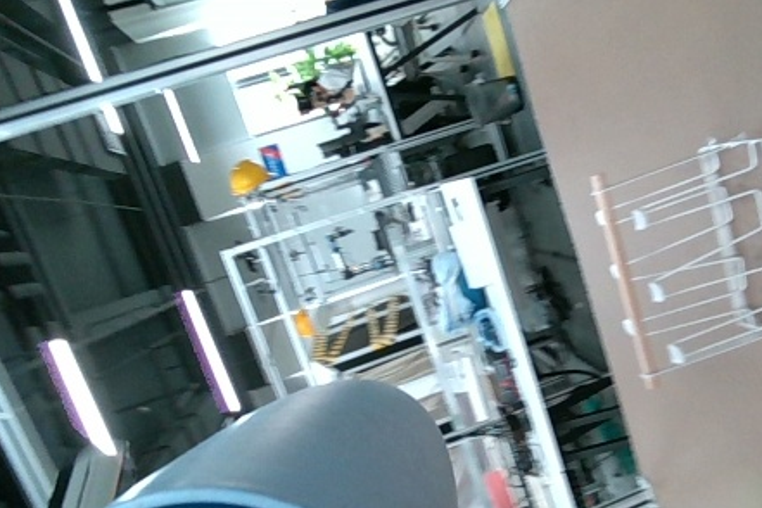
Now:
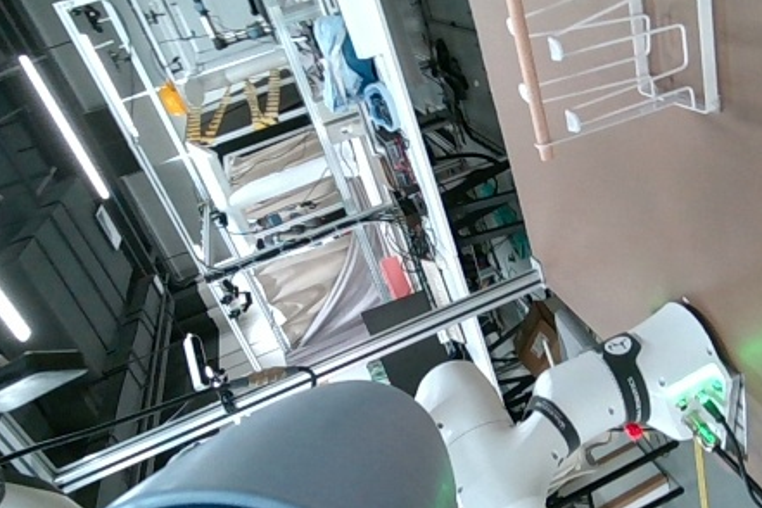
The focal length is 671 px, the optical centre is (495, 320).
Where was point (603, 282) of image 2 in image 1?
[716, 504]
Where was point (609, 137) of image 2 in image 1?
[711, 364]
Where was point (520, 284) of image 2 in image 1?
[629, 503]
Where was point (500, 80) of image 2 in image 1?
[605, 315]
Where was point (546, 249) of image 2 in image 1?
[655, 468]
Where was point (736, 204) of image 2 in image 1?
out of view
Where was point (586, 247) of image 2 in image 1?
[696, 468]
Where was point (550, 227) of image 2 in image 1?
[657, 446]
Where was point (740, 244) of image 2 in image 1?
out of view
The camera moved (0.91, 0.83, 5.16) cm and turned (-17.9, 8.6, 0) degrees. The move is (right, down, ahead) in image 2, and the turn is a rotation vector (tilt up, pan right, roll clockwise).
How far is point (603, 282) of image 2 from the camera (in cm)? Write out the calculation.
Same point in image 1: (716, 504)
Lens distortion: small
Without the rotation = (716, 504) rotated by (17.9, -8.6, 0) degrees = (603, 287)
Shift in y = 287 - 282 = 5 px, too small to triangulate
Depth by eye ≈ 125.5 cm
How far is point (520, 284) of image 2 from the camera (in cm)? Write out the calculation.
Same point in image 1: (629, 503)
Lens distortion: small
Without the rotation = (629, 503) rotated by (17.9, -8.6, 0) degrees = (523, 287)
Shift in x = 523 - 520 = 3 px, too small to triangulate
Depth by eye ≈ 169.6 cm
